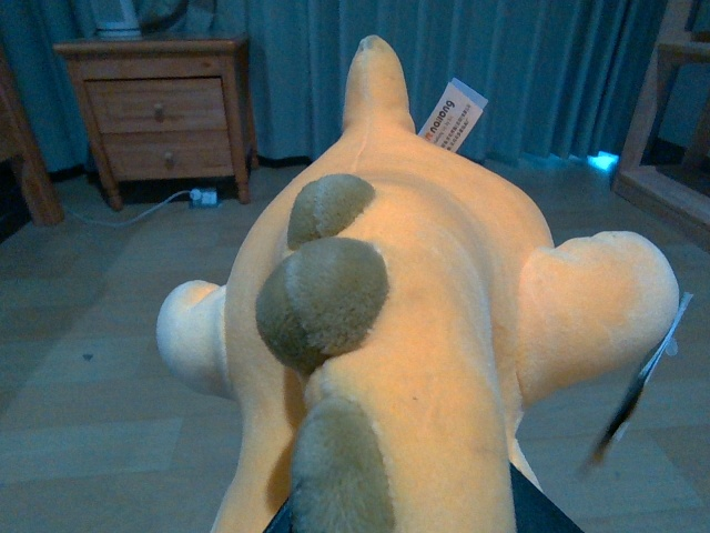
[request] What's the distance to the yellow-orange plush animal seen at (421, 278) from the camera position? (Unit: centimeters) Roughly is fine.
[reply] About 7 centimetres
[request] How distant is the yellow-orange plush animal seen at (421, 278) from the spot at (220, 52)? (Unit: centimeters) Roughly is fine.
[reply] About 135 centimetres
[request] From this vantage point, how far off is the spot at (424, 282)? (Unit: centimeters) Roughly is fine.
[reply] About 7 centimetres
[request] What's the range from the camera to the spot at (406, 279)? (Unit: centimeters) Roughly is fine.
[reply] About 7 centimetres
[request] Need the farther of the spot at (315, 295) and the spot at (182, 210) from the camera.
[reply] The spot at (182, 210)
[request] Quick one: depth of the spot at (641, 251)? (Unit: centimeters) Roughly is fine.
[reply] About 13 centimetres
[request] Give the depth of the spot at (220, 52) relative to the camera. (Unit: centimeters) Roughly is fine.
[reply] About 122 centimetres
